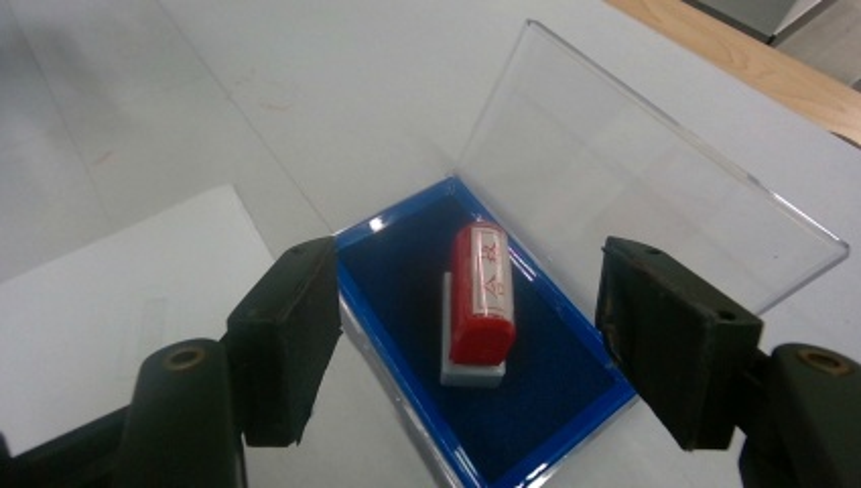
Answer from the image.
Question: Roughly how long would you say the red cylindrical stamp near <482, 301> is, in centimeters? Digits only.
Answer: 5.1

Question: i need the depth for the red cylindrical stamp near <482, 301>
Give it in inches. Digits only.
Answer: 5.6

